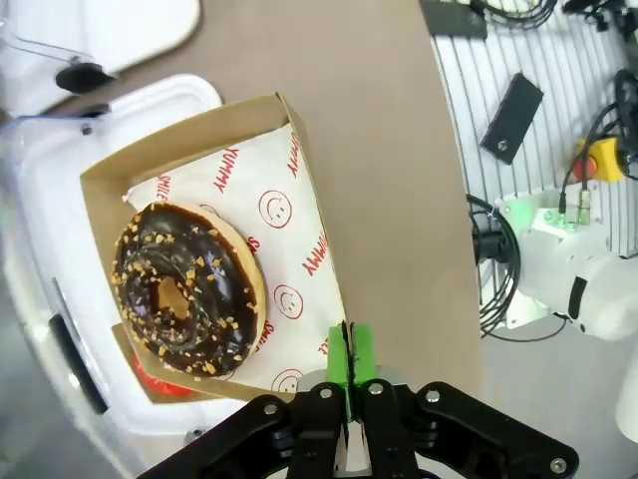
> Camera distance of the point at (455, 233)? No need to be exact.
413 mm
> For the point at (170, 450) and the point at (53, 84), which is farther from the camera?
The point at (170, 450)
> How far back from the lens is the point at (470, 317)? No need to be exact.
442 mm
> Checking: how far is the point at (599, 309) from my camera right now? No need to be exact.
349 mm
